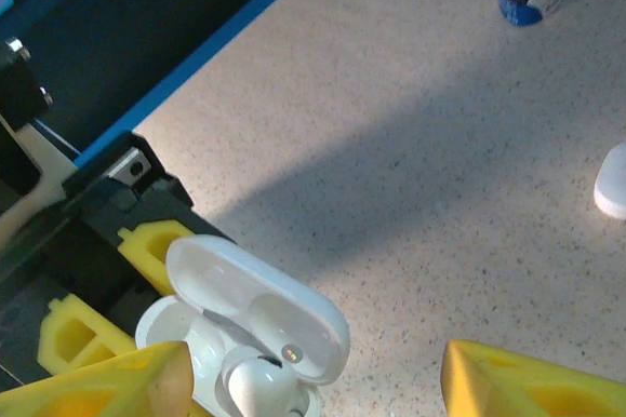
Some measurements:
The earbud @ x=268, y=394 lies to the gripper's left.
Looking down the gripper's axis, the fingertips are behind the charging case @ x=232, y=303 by one inch.
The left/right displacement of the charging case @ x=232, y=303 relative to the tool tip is one inch to the left.
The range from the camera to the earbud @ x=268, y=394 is four inches.
